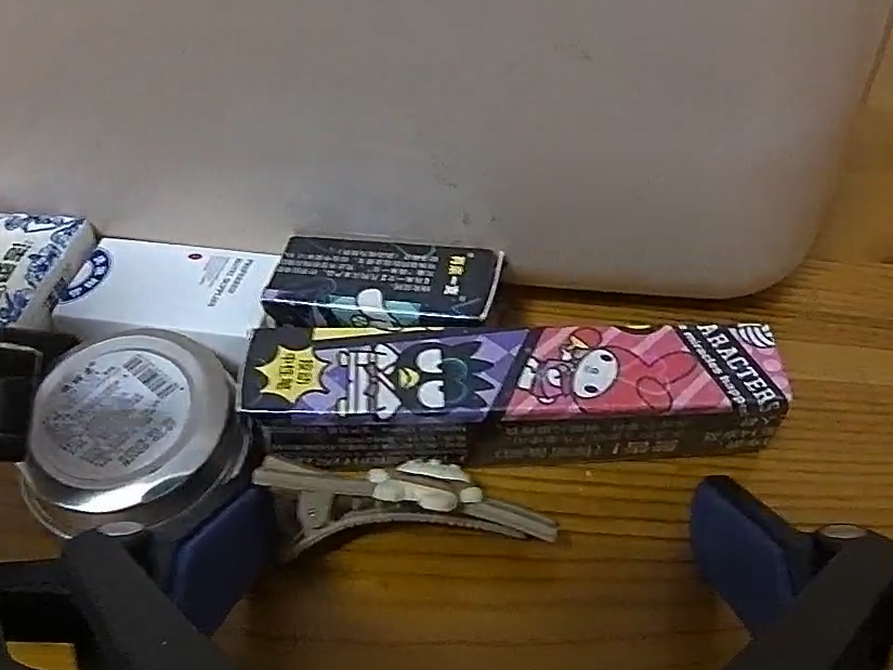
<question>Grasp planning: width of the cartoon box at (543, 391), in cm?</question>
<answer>The span of the cartoon box at (543, 391) from edge to edge is 2.7 centimetres.</answer>
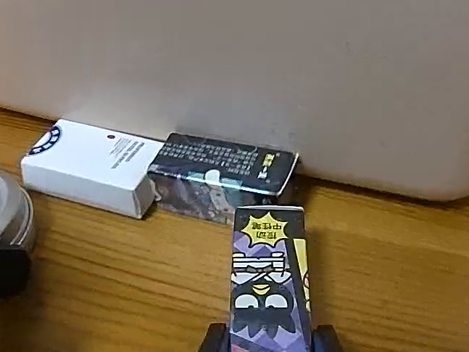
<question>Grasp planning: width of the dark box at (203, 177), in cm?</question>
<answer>The span of the dark box at (203, 177) from edge to edge is 3.0 centimetres.</answer>
